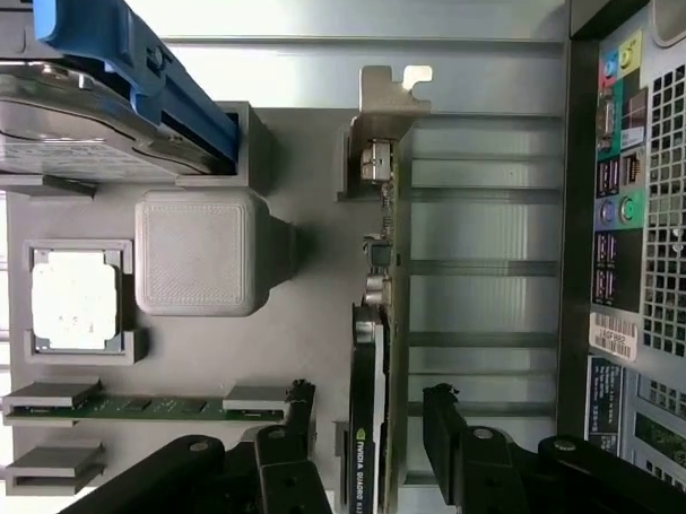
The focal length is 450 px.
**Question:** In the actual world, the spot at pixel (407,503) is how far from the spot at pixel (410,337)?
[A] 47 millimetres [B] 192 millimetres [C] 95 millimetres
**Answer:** [C] 95 millimetres

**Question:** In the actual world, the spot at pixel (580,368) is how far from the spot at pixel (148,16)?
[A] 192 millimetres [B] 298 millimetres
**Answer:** [B] 298 millimetres

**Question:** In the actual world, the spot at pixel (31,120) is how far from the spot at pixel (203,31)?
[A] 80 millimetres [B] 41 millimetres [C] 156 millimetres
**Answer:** [C] 156 millimetres

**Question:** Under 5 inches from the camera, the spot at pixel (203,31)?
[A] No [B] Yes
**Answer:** [A] No

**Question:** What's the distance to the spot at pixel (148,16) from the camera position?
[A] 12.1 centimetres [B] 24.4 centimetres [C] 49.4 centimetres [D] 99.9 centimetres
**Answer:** [B] 24.4 centimetres

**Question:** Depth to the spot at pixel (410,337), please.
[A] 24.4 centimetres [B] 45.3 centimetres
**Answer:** [A] 24.4 centimetres

